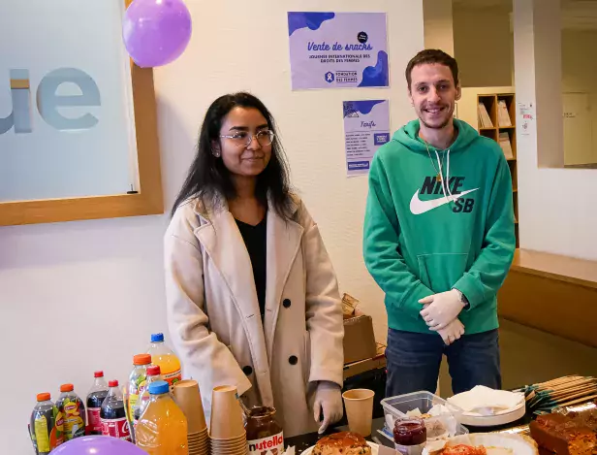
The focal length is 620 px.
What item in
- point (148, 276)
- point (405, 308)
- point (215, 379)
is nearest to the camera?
point (215, 379)

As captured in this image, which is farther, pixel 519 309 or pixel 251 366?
pixel 519 309

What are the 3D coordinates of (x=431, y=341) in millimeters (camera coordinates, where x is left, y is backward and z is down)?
(-457, -2137, 392)

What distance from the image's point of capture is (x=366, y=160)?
2.94 metres

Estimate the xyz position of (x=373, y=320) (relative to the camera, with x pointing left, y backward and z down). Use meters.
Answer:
(-0.36, -3.00, 0.45)

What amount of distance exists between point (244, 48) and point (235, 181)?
94cm

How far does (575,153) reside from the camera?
10344 millimetres

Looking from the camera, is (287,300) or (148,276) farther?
(148,276)

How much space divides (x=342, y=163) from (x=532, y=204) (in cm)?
315

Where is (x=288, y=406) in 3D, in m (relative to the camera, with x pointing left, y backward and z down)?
(0.03, -1.94, 0.56)

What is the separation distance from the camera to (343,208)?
2916mm

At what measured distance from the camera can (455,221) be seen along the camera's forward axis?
2115 mm

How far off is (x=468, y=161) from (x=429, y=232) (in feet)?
0.95

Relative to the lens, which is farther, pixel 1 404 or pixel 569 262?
pixel 569 262

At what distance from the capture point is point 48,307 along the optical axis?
2445 millimetres

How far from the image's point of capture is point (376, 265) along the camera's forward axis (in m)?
2.12

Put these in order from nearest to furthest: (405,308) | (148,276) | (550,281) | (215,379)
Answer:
(215,379) < (405,308) < (148,276) < (550,281)

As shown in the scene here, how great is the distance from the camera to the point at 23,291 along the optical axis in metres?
2.41

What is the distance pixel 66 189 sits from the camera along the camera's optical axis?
2.51 m

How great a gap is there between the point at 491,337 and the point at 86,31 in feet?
6.38

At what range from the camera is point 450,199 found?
213 cm

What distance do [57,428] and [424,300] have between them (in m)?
1.22

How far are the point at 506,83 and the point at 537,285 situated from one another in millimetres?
5183
